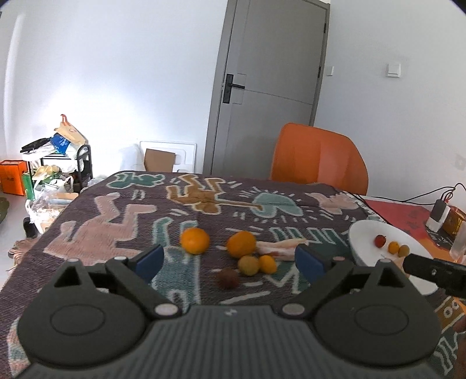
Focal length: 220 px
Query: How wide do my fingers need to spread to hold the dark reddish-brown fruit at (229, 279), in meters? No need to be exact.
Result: It measures about 0.03 m.
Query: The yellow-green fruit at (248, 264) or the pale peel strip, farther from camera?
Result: The pale peel strip is deeper.
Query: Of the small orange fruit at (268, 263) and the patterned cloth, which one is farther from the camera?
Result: The more distant is the patterned cloth.
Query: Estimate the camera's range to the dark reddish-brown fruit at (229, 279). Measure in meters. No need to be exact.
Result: 0.23 m.
